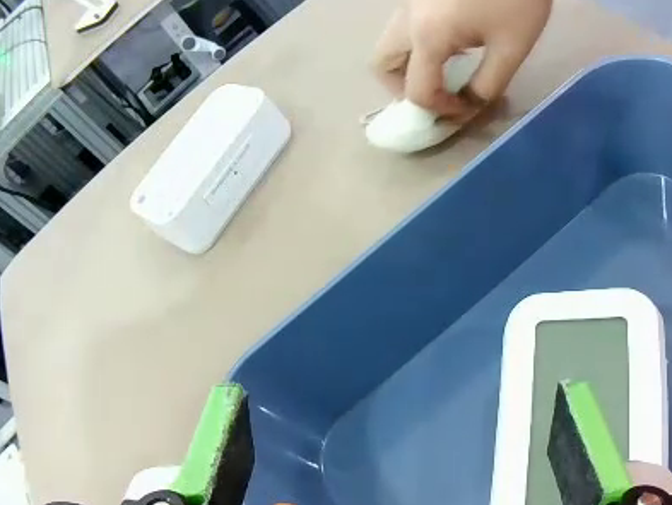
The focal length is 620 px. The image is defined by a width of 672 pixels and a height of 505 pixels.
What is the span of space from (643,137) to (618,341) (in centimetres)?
12.4

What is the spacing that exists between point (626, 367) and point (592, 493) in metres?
0.145

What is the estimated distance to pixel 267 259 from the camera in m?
0.442

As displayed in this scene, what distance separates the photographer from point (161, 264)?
1.639ft

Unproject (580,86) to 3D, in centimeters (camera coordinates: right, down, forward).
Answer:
(11.7, -8.0, 27.4)

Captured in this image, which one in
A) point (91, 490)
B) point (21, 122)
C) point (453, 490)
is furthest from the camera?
point (21, 122)

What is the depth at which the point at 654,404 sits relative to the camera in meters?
0.216

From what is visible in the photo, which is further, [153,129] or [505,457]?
[153,129]

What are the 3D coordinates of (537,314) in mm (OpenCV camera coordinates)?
(88, 27, 261)

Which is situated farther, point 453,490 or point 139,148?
point 139,148

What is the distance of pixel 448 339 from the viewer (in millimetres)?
331

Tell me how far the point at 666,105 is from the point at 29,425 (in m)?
0.527

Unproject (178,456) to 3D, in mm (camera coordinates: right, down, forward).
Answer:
(-106, 135, 389)

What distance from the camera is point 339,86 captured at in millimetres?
511

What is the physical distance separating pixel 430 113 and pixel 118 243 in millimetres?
316

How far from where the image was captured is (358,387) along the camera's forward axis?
0.327m

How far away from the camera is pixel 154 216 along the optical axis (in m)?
0.457

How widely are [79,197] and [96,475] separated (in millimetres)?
326

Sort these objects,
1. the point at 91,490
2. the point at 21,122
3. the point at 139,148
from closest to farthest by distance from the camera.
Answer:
the point at 91,490
the point at 139,148
the point at 21,122

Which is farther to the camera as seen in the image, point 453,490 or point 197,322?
point 197,322

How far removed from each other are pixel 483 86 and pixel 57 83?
1.275m

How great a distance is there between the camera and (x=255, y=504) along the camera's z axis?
0.814 ft

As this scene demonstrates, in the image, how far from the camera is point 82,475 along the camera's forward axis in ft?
1.386
